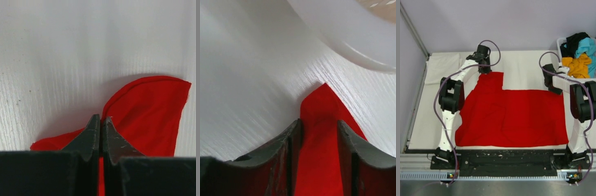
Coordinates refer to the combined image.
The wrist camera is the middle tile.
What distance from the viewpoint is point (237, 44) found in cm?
14.0

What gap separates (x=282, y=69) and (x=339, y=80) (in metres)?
0.05

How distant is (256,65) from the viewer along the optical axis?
0.14m

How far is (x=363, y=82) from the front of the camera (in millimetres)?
156

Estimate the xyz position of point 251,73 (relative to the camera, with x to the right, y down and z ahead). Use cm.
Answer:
(-3.5, -1.9, 14.4)

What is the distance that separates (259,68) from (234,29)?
1.29 inches

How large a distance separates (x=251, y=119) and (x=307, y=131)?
0.05 m

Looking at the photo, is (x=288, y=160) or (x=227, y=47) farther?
(x=227, y=47)

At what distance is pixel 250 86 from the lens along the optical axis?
145mm

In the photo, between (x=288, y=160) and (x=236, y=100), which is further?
(x=236, y=100)

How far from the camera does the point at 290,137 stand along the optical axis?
0.10 metres

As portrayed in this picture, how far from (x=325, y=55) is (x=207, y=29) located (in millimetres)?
90

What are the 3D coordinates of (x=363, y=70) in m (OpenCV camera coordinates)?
(0.060, -0.025, 0.155)

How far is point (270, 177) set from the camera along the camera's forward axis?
0.204 ft

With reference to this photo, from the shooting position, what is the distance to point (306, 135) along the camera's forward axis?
0.487 ft

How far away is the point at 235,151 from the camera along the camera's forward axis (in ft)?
0.49

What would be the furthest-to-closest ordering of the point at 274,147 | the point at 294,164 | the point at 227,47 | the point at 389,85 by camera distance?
the point at 389,85
the point at 227,47
the point at 294,164
the point at 274,147
